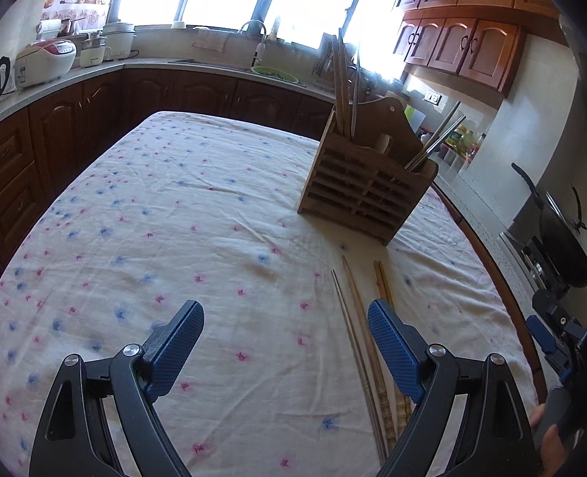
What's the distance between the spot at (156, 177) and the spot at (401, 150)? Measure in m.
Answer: around 0.334 m
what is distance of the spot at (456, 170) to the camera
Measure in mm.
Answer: around 912 mm
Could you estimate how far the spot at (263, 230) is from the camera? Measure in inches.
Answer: around 10.5 in
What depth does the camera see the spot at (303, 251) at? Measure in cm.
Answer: around 26.3 cm
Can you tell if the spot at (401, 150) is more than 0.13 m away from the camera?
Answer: yes
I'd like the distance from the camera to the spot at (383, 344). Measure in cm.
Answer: around 9.4 cm
